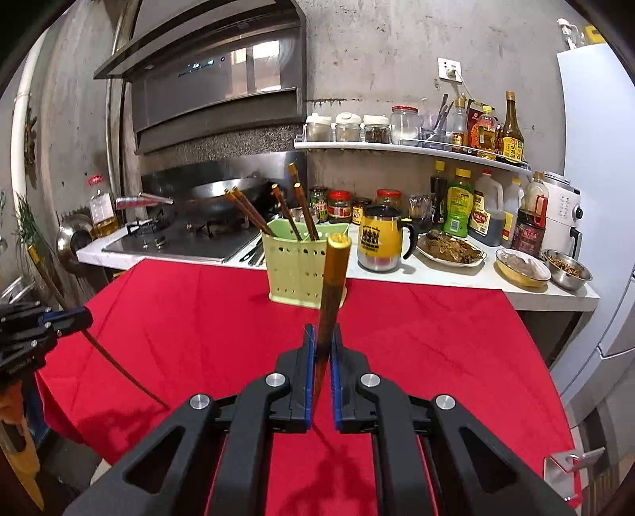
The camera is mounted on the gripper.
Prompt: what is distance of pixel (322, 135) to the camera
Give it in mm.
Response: ~692 mm.

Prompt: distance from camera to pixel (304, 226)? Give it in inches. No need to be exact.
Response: ~18 in.

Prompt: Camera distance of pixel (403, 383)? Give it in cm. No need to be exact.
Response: ~28 cm.

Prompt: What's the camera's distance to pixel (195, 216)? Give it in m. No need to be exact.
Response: ~0.66 m.

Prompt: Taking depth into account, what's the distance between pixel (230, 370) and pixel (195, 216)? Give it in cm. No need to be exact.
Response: ~53 cm.

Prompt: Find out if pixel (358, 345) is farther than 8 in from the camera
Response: Yes.

